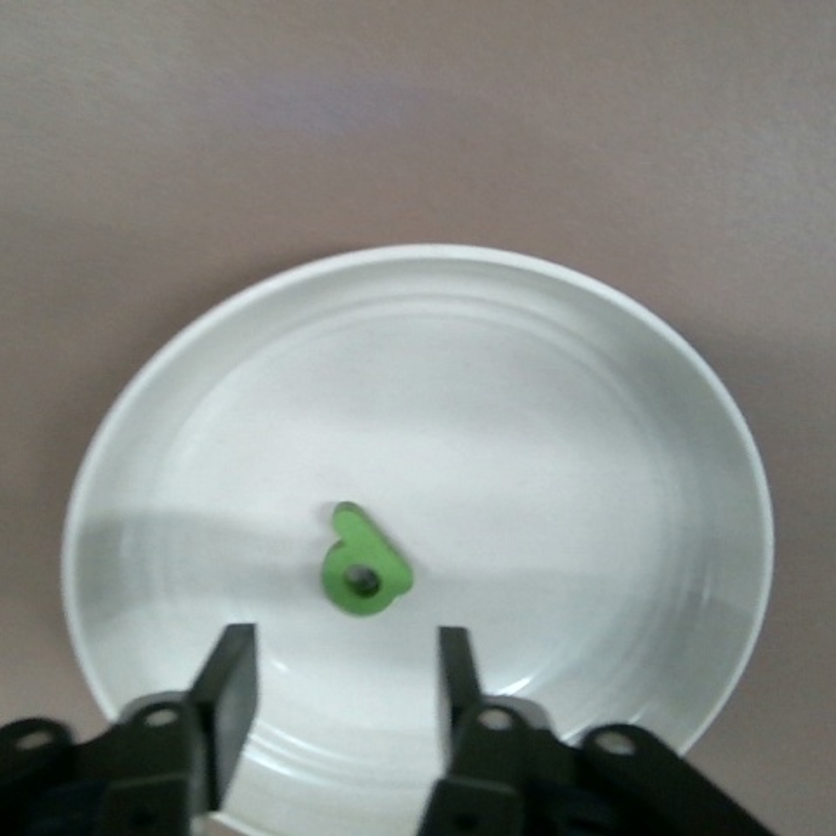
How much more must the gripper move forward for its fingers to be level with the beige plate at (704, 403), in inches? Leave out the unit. 0.9
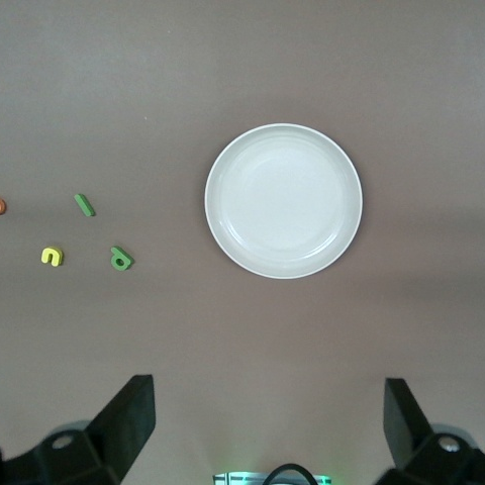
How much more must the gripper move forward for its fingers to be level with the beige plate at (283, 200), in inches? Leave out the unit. 14.3
